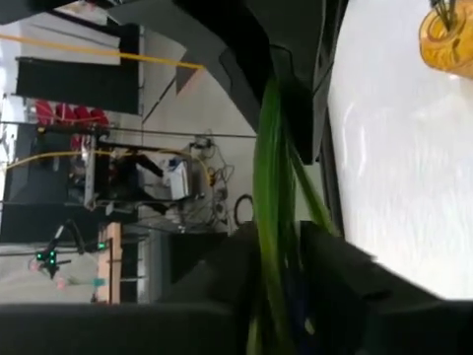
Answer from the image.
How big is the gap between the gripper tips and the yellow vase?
Distance is 31.8 cm.

